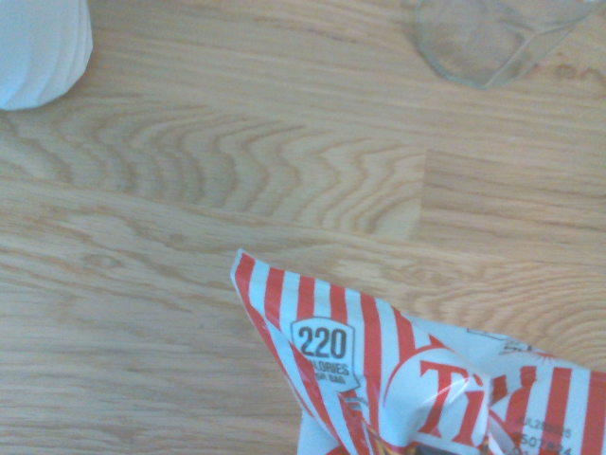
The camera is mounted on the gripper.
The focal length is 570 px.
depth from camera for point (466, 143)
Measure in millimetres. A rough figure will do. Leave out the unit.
291
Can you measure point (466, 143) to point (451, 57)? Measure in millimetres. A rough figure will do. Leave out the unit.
43
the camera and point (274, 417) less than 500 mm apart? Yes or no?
Yes.
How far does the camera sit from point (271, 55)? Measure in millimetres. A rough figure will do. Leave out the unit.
285
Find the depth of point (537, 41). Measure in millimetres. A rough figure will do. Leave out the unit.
259
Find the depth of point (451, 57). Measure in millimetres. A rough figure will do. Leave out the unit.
288
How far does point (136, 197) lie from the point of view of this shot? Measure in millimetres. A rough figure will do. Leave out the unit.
257
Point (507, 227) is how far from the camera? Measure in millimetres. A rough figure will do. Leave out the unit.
285
